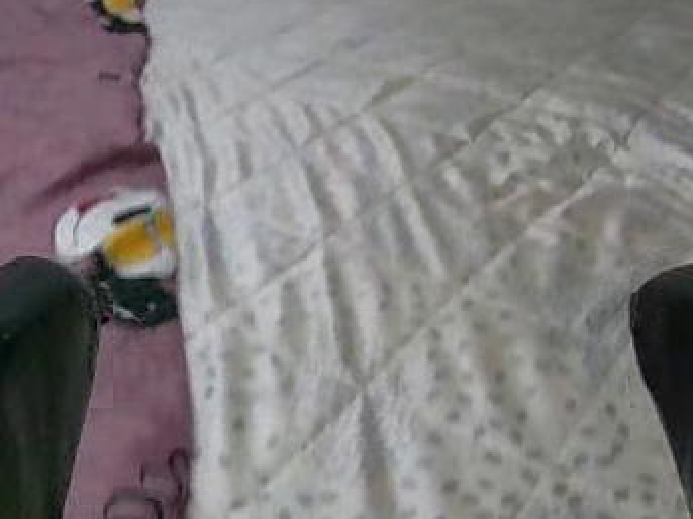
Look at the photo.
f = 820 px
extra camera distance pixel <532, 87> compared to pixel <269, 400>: 34.2 centimetres
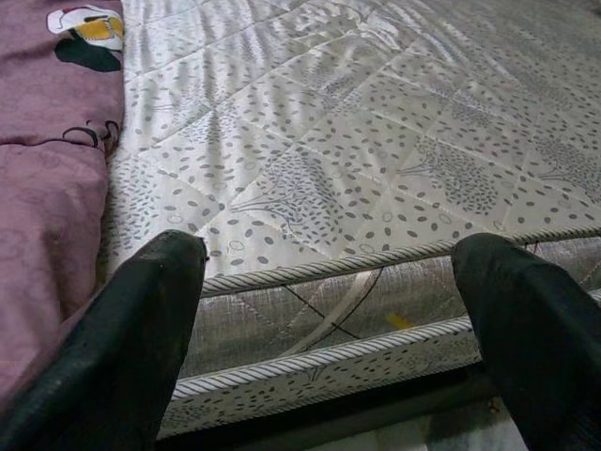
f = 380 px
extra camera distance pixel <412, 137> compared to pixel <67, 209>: 17.4 centimetres
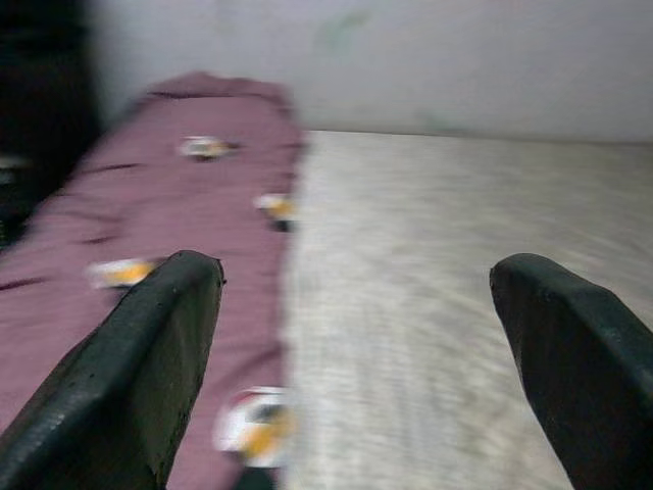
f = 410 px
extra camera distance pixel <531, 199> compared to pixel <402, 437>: 48.4 centimetres
